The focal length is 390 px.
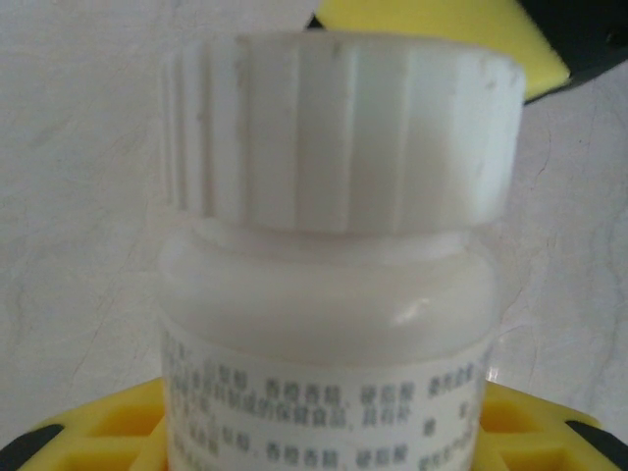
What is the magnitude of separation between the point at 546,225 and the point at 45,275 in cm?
40.0

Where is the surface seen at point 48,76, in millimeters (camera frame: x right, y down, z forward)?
(-233, -144, 342)

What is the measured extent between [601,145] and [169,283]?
45.4 cm

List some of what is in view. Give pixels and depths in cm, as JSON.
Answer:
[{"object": "white bottle", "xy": [324, 294], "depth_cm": 4.8}, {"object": "ribbed white cap", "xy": [339, 128], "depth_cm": 4.5}]

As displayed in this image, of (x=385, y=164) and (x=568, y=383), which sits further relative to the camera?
(x=568, y=383)

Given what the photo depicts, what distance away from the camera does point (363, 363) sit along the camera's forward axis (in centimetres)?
4.7

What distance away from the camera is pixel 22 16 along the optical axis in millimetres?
366

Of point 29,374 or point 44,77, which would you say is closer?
point 29,374

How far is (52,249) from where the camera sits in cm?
28.1

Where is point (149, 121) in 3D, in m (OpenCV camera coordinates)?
(-0.138, -0.101, 0.334)

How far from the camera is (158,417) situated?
2.75 inches

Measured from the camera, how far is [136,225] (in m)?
0.295

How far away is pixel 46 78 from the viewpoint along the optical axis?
1.119ft

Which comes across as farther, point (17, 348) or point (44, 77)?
point (44, 77)

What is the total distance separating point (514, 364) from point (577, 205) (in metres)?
0.164

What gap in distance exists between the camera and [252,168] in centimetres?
4.8

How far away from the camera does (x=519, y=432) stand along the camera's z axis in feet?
0.214

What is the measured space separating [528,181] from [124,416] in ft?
1.229
